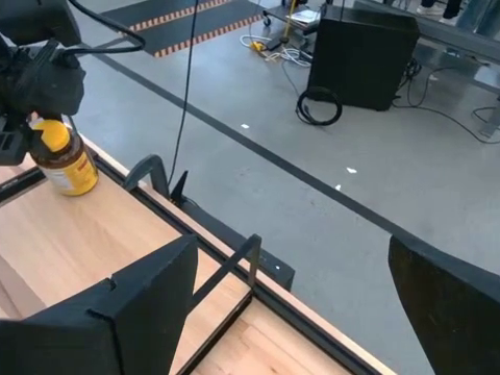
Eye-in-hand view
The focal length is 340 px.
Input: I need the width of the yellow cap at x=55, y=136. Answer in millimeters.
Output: The yellow cap at x=55, y=136: about 37 mm.
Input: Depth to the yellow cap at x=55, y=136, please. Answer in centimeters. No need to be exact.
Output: Its depth is about 48 cm.
